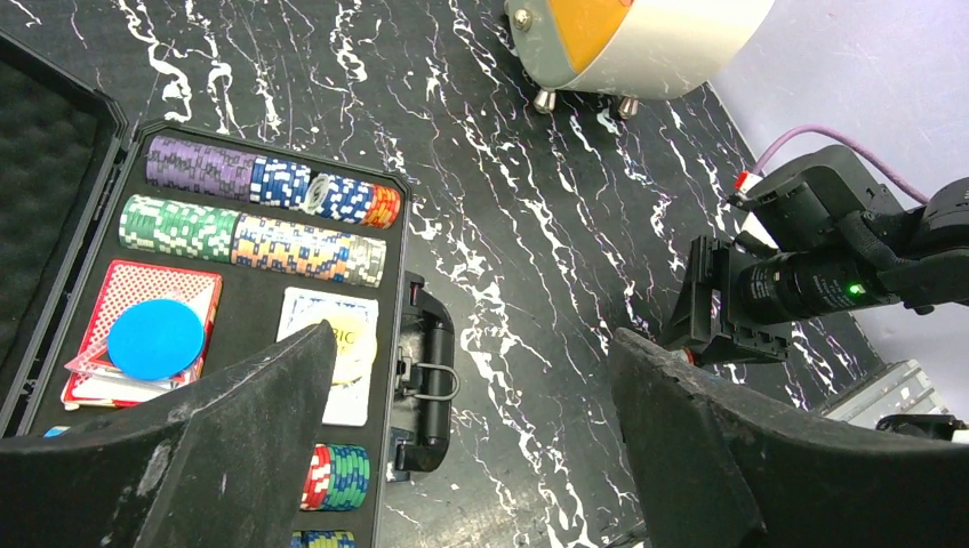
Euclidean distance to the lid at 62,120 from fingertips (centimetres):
36
